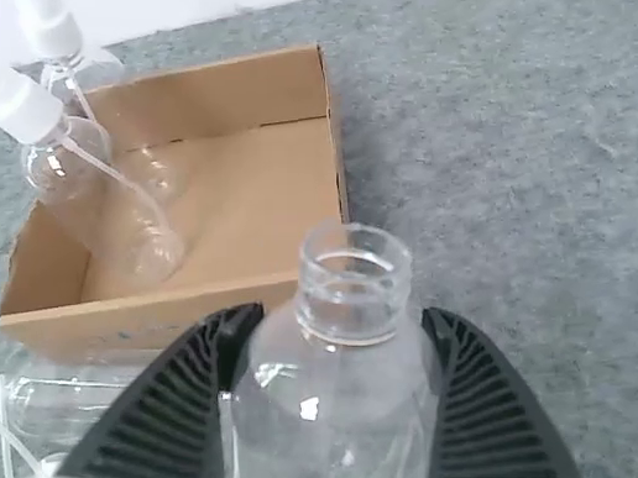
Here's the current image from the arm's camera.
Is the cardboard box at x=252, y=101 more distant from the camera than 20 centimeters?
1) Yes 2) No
1
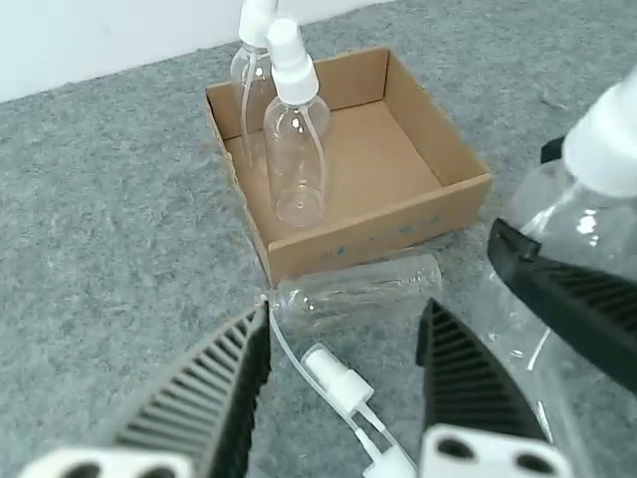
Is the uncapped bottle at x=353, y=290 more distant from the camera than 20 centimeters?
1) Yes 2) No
1
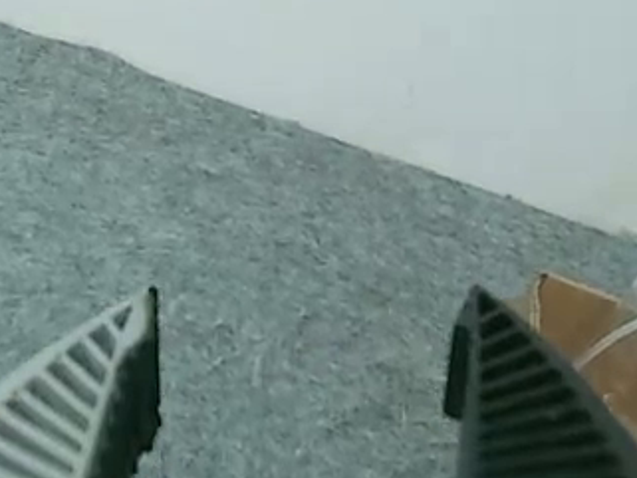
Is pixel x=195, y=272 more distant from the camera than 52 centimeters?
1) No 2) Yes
1
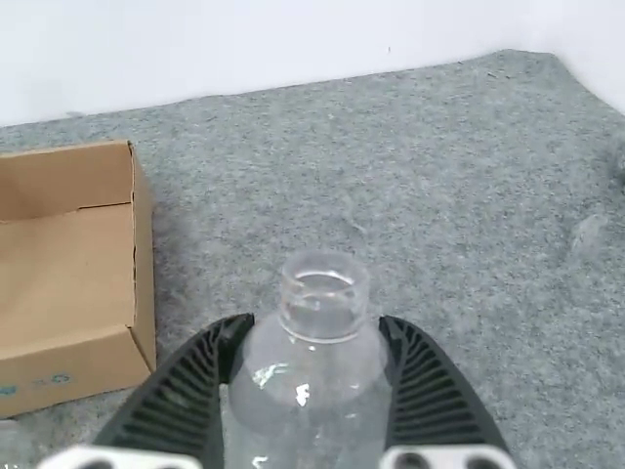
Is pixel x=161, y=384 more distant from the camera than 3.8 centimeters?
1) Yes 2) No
1
